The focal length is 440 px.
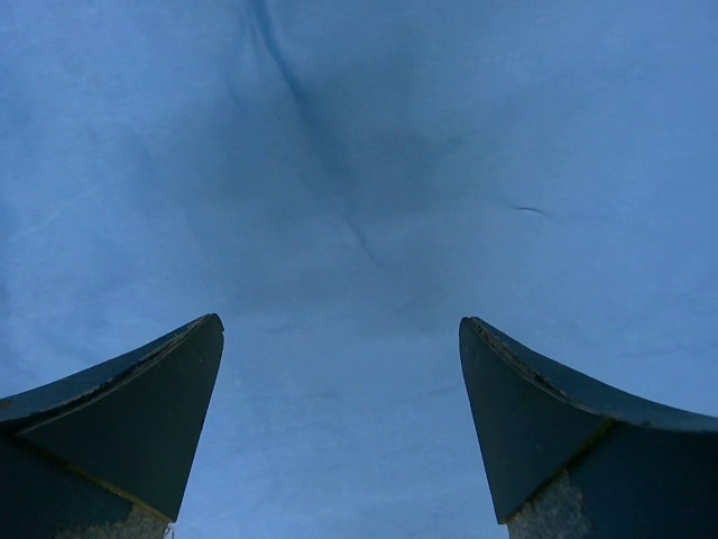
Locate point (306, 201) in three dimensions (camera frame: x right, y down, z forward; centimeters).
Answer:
(-2.2, -3.2, 19.7)

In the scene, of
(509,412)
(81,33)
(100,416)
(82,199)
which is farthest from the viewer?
(82,199)

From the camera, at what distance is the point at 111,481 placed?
8.3 centimetres

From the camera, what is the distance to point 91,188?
190 mm

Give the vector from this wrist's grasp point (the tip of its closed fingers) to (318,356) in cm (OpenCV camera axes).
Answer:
(-1.5, 2.6, 8.4)

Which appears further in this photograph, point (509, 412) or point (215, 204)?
point (215, 204)

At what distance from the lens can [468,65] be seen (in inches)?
6.91

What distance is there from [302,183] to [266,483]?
19.1 cm

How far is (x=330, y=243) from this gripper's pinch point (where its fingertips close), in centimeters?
6.5

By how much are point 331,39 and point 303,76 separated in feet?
0.057

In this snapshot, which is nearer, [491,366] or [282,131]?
[491,366]

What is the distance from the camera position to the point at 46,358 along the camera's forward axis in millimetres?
227

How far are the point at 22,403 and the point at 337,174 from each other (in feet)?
0.469

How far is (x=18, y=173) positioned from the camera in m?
0.186

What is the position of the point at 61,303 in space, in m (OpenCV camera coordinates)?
(-0.144, 0.014, 0.213)

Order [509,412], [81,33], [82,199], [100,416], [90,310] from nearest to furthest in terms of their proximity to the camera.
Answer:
1. [100,416]
2. [509,412]
3. [81,33]
4. [82,199]
5. [90,310]

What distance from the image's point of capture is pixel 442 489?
0.927 feet

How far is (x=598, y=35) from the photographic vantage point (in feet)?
0.567

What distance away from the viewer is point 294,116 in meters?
0.181

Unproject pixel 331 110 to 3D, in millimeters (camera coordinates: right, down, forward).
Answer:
(-10, -67, 181)

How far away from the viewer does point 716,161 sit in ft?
0.648

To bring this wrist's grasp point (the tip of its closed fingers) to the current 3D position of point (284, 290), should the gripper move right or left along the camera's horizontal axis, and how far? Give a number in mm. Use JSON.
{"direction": "left", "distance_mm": 30}

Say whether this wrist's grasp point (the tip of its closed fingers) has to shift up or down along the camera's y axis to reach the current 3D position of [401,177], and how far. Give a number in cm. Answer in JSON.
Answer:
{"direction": "up", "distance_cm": 6.0}

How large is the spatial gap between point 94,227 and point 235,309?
2.86 inches

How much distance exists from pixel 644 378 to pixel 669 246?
82mm

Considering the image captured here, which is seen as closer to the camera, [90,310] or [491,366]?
[491,366]

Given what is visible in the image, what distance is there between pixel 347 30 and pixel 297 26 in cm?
1.9
